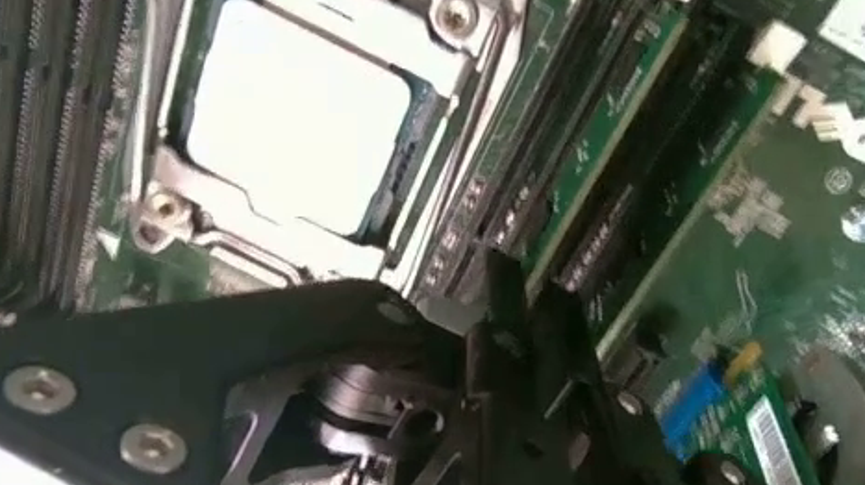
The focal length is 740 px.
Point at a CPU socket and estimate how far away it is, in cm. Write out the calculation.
Pixel: (341, 67)
Edge pixels: (167, 69), (486, 129)
Size in the image = sqrt((486 - 167)**2 + (129 - 69)**2) = 325 px
Physical size ~ 7.2 cm
Distance = focal length * physical size / size in the image = 740 * 7.2 / 325 = 16.4 cm
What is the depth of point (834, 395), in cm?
13.9
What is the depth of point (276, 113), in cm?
16.0
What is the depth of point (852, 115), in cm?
15.0
